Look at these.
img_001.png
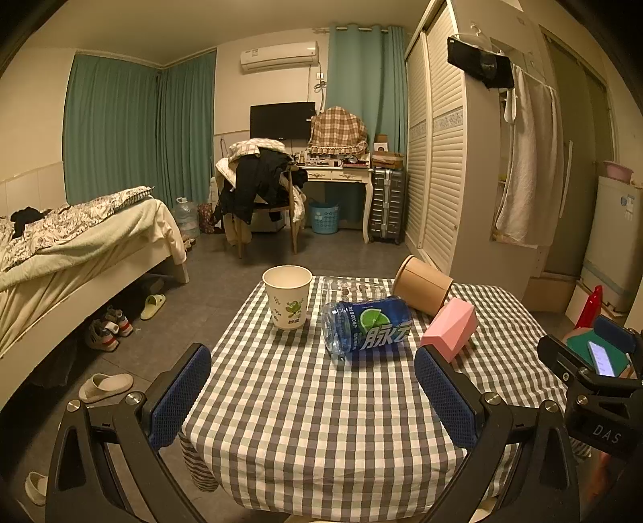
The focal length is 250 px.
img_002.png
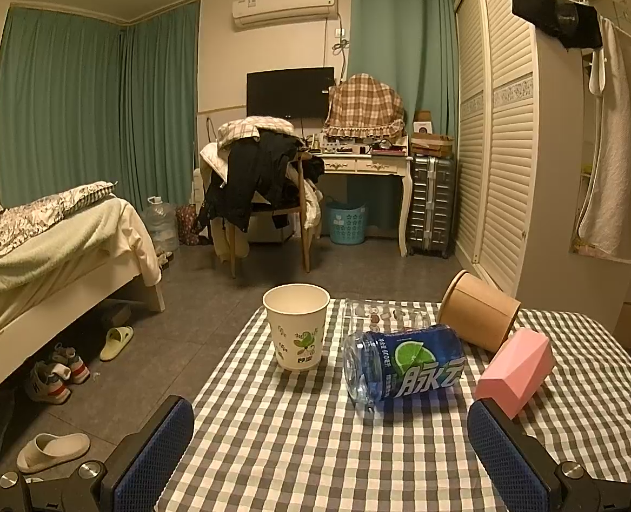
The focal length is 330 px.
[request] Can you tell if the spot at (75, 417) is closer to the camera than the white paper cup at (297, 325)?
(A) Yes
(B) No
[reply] (B)
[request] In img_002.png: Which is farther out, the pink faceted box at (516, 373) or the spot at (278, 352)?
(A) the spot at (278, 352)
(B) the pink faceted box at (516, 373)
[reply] (A)
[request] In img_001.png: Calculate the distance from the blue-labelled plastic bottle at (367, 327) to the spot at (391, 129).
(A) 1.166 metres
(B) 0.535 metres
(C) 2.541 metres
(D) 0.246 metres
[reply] (C)
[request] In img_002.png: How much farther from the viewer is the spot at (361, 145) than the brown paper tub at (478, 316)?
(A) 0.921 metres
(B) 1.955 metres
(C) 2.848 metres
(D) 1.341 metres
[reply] (B)
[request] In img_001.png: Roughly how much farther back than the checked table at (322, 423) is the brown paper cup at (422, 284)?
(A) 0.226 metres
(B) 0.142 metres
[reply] (B)
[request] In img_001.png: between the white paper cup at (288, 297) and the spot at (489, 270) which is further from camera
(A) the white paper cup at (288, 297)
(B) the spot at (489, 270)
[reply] (B)
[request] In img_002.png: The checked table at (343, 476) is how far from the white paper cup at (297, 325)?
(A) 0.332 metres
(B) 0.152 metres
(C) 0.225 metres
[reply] (B)
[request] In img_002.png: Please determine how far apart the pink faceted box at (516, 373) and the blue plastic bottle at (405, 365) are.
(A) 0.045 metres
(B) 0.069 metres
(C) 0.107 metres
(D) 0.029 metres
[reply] (C)
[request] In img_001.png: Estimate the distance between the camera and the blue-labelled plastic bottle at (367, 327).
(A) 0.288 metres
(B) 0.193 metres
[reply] (A)
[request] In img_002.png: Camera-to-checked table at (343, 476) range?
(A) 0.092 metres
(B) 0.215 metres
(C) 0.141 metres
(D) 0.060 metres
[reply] (B)
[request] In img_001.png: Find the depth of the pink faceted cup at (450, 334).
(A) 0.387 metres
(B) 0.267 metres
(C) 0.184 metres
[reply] (B)
